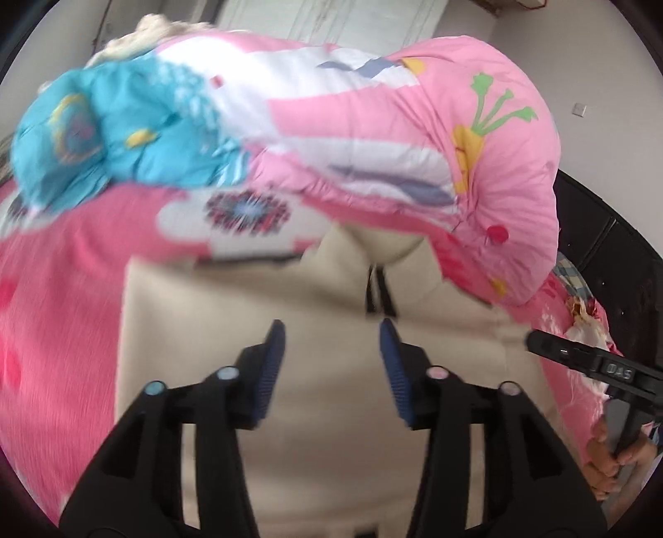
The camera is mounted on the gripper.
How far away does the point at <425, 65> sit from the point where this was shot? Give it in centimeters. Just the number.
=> 34.6
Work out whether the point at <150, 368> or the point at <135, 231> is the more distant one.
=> point at <135, 231>
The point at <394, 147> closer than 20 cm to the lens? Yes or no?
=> no
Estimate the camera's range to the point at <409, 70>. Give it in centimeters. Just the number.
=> 35.9
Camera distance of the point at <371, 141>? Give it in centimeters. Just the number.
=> 34.8
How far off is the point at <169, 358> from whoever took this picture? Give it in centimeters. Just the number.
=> 14.7
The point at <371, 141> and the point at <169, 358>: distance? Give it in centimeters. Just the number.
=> 36.6
